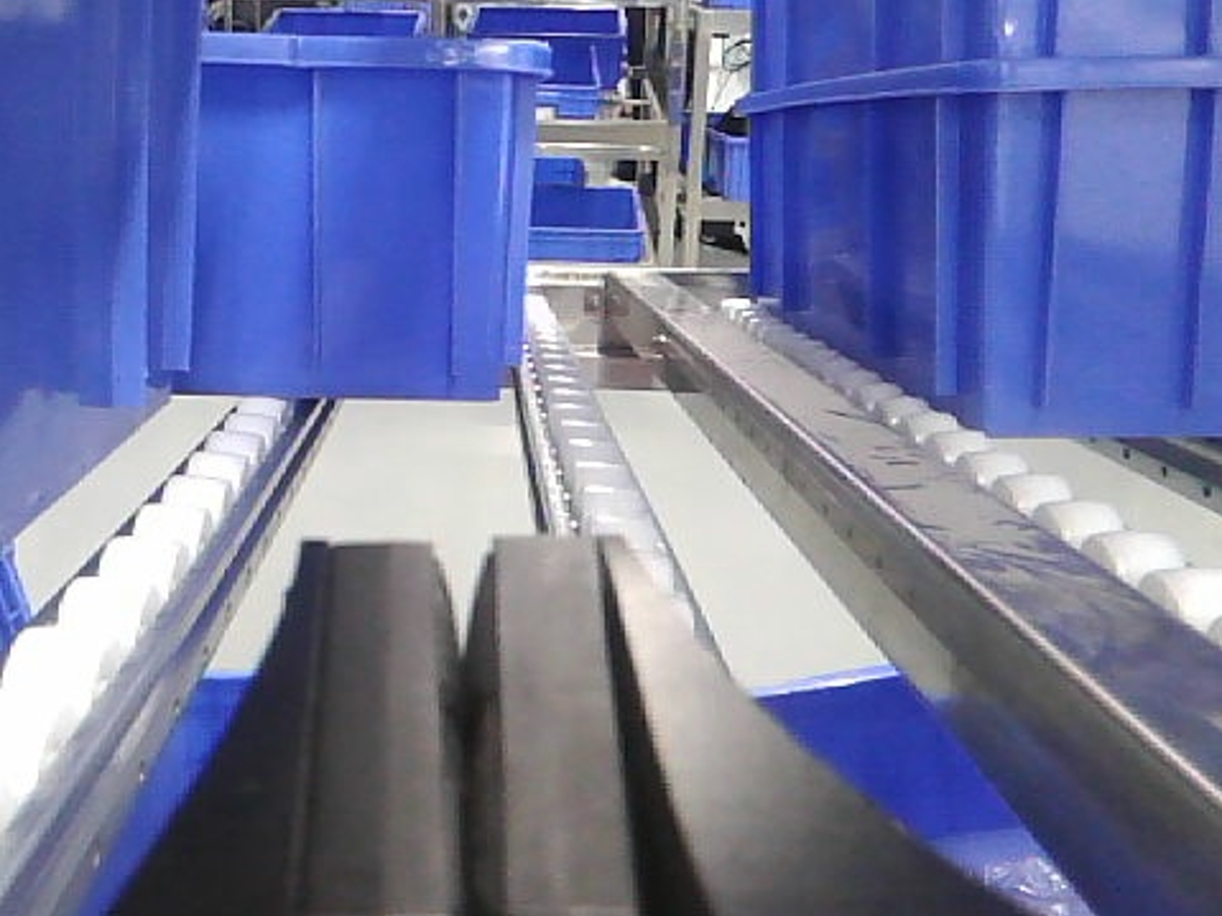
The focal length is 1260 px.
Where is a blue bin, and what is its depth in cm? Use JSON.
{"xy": [363, 164], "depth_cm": 58.4}
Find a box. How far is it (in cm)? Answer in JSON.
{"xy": [1011, 139], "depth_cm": 54.9}
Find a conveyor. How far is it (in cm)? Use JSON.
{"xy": [1113, 720], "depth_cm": 25.1}
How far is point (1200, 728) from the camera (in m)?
0.239
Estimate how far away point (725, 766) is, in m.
0.080
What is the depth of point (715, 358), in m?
0.663
